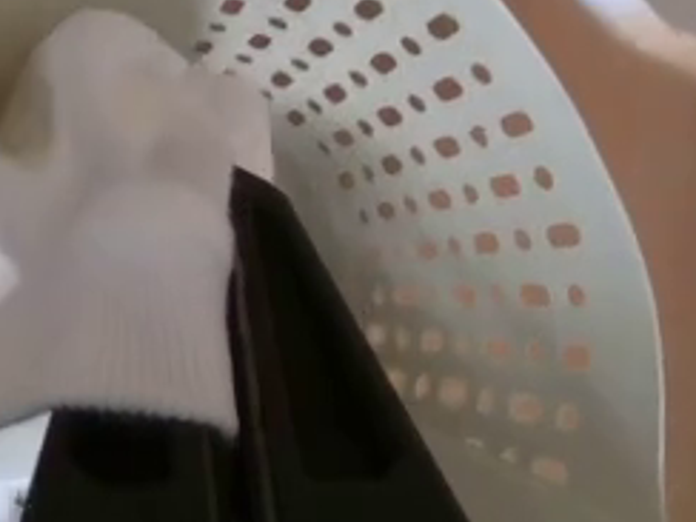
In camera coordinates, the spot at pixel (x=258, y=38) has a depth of 0.631m.
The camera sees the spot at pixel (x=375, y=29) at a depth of 0.576m.
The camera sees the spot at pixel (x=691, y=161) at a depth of 1.000m.
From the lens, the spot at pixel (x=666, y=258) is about 0.977m away.
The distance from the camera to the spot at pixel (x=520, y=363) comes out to 0.602m.
